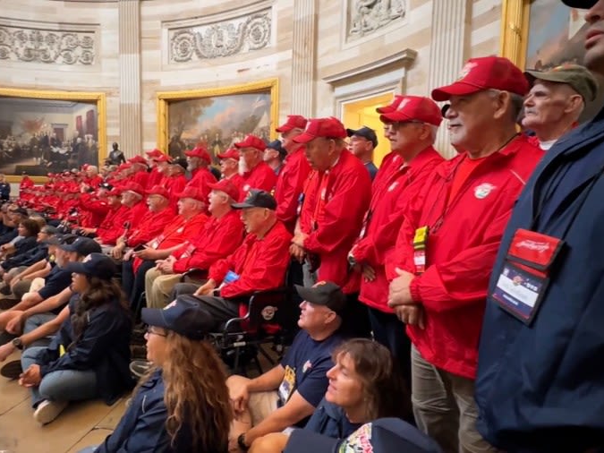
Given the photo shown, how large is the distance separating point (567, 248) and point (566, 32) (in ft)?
17.4

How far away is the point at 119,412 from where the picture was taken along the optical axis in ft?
11.2

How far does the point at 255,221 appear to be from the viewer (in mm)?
4099

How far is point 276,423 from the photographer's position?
2.58 m

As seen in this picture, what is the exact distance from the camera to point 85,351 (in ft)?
11.0

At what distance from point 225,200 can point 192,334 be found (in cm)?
283

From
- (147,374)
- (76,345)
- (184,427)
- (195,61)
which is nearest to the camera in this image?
(184,427)

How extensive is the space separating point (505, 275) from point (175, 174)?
24.2 ft

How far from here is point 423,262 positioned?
1.90m

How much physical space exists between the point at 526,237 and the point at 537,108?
154 centimetres

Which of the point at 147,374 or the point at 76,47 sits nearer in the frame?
the point at 147,374

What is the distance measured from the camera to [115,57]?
17029 millimetres

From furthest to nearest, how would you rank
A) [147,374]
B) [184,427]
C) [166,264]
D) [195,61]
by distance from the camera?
[195,61]
[166,264]
[147,374]
[184,427]

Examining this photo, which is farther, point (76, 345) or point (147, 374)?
point (76, 345)

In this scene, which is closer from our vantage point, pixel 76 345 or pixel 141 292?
pixel 76 345

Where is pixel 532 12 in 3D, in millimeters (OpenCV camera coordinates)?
(2981, -2767, 5696)

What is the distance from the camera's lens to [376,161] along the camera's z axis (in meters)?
9.98

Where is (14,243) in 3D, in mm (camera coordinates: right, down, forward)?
(-5422, 312, 7772)

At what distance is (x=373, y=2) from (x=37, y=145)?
14.7 m

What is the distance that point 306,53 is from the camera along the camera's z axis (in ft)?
38.6

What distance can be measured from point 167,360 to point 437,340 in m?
1.37

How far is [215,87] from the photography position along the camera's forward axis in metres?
15.3

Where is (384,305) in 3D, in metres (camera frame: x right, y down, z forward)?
(0.46, 0.45, 2.43)
